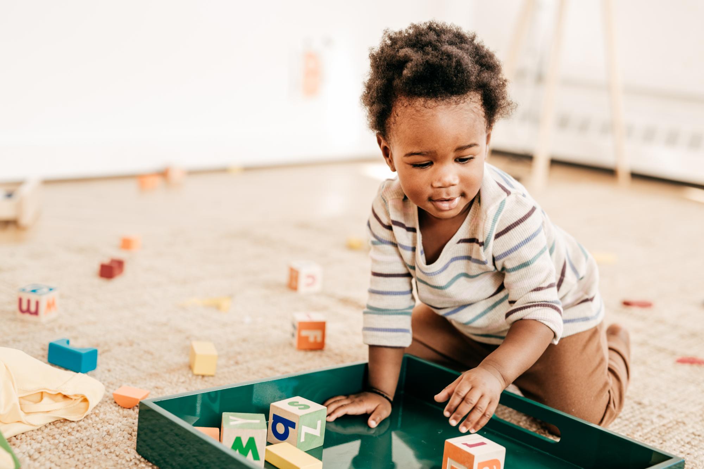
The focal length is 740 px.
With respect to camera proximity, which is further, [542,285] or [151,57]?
[151,57]

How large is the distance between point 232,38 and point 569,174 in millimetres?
1558

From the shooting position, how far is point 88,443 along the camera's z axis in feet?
2.59

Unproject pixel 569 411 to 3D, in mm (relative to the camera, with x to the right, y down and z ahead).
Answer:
(280, 229, 950)

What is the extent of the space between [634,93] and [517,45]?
66 cm

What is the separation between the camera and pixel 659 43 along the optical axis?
299 centimetres

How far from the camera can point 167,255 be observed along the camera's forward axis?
62.6 inches

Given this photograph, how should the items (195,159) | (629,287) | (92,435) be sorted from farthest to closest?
1. (195,159)
2. (629,287)
3. (92,435)

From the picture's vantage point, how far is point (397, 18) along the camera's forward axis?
333 centimetres

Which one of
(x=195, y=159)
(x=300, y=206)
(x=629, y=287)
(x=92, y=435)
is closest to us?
(x=92, y=435)

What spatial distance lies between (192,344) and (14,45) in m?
1.55

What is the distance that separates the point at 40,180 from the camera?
2.11 m

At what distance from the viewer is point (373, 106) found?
0.86m

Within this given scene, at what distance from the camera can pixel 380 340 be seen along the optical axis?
94cm

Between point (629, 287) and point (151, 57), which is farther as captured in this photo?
point (151, 57)

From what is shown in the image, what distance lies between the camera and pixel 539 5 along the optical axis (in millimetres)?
3375

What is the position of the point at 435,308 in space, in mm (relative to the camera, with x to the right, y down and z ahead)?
(112, 98, 982)

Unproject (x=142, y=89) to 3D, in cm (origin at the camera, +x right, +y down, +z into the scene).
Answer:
(-72, -50, 253)

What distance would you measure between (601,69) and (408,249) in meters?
2.57

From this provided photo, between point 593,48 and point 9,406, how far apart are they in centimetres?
296

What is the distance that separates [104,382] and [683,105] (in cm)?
269

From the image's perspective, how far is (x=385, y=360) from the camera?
0.94m

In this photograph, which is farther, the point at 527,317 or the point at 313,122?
the point at 313,122
